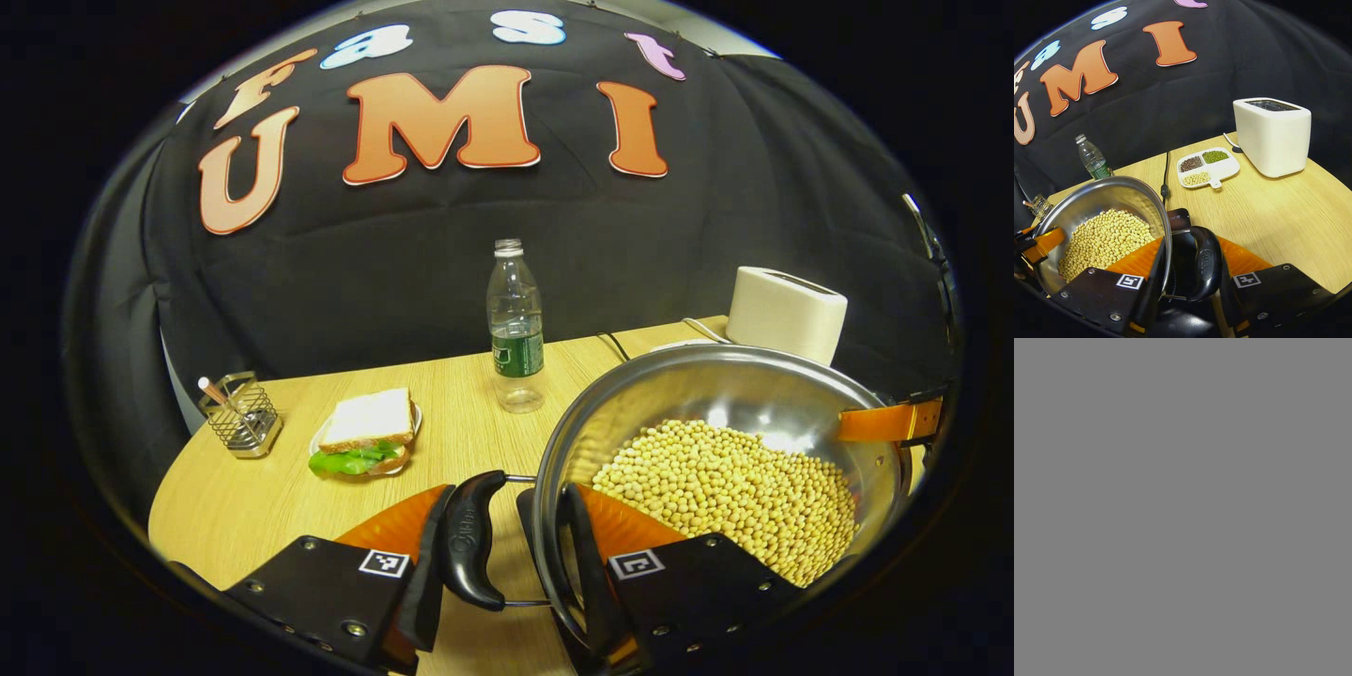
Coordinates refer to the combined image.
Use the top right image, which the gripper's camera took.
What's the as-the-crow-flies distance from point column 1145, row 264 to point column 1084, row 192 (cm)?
It's about 20.6 cm.
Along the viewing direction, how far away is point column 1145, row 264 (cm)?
Close to 8.2 cm.
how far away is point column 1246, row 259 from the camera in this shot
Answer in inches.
Its depth is about 3.1 in.
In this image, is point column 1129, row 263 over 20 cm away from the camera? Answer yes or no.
No.
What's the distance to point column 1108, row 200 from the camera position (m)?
Around 0.226 m.
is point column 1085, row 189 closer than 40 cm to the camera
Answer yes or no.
Yes.
